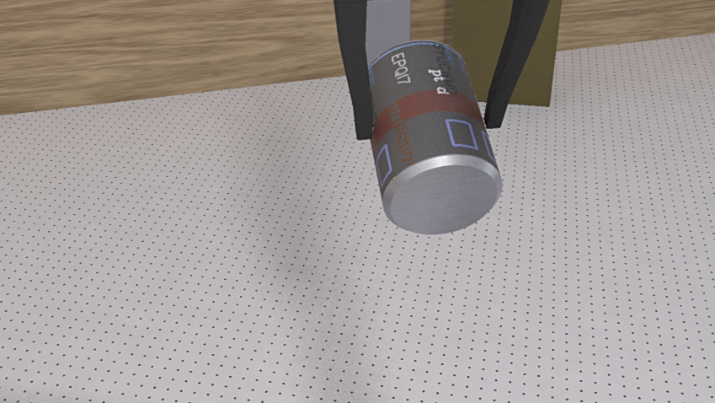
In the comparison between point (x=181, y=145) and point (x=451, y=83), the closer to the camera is point (x=451, y=83).
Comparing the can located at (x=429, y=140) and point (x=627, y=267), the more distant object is point (x=627, y=267).
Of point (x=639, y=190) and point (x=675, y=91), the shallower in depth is point (x=639, y=190).
